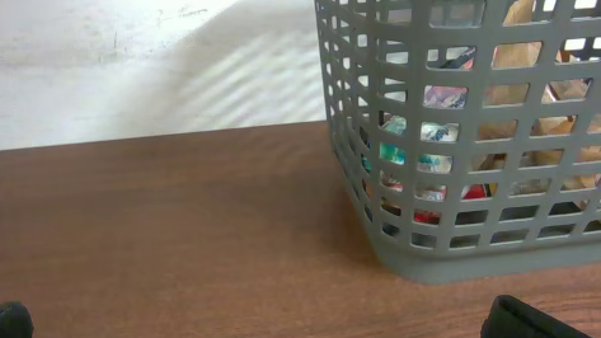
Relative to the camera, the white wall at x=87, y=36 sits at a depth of 51.9 centimeters.
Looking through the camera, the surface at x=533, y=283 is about 33.6 centimeters away.
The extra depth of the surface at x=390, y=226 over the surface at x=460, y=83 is 10.3 centimeters.
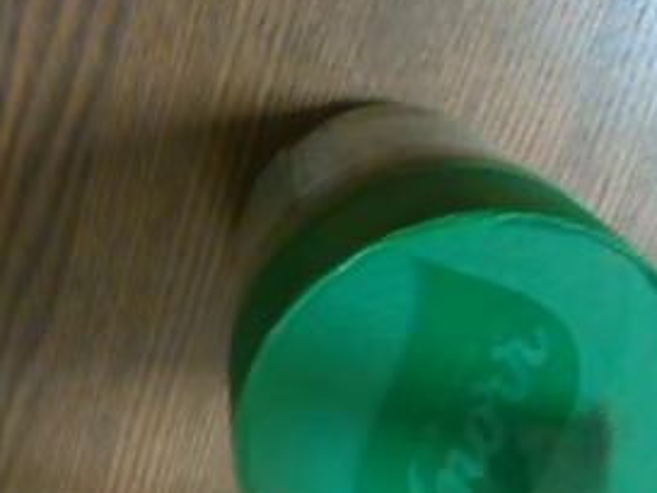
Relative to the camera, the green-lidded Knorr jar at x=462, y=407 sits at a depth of 10.6 centimeters.
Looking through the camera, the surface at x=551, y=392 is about 10.7 centimeters away.
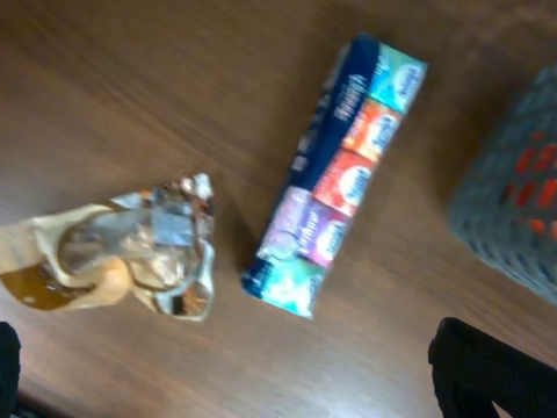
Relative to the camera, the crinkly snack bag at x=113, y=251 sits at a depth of 34.8 centimeters.
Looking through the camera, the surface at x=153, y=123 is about 38.1 centimeters away.
